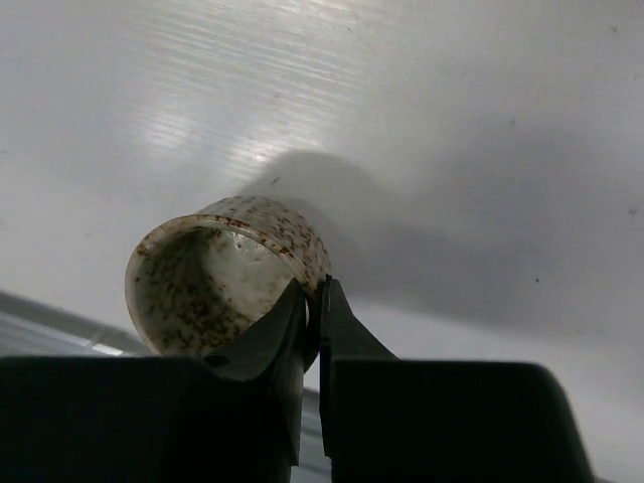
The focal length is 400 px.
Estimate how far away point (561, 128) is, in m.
0.149
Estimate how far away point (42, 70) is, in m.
0.177
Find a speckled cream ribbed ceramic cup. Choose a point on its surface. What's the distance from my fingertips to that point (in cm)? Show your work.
Where the fingertips would meet: at (315, 288), depth ≈ 14.9 cm
Speckled cream ribbed ceramic cup: at (204, 276), depth ≈ 17.0 cm
Ahead = object depth − fingertip depth = 17.0 − 14.9 = 2.1 cm
Right of the fingertips ≈ -4.9 cm
Down from the fingertips ≈ -0.3 cm
Total distance = √(ahead² + right² + down²) = √(2.1² + (-4.9)² + (-0.3)²) = 5.3 cm
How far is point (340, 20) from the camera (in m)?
0.149
